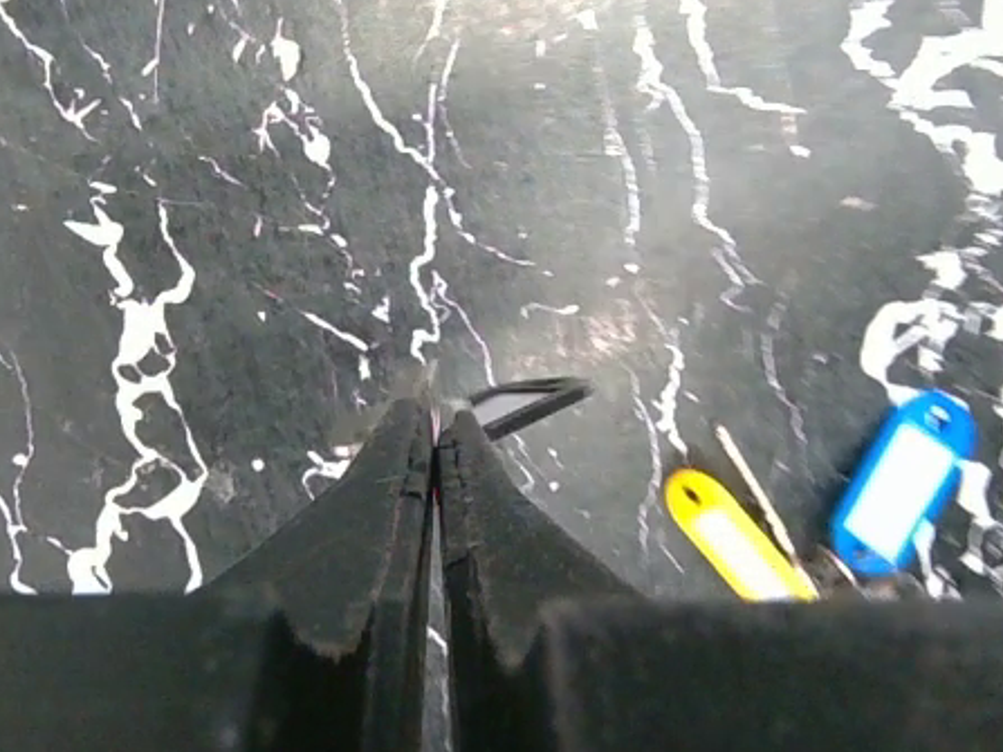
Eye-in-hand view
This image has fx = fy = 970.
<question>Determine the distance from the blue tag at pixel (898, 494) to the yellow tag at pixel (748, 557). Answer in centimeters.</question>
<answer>Approximately 4.1 centimeters.</answer>
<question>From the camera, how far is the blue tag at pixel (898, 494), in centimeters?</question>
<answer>The blue tag at pixel (898, 494) sits about 24.3 centimeters away.</answer>
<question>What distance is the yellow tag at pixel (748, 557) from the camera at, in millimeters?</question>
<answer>I'd estimate 243 millimeters.</answer>
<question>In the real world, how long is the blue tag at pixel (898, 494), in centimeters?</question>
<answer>I'd guess 5.1 centimeters.</answer>
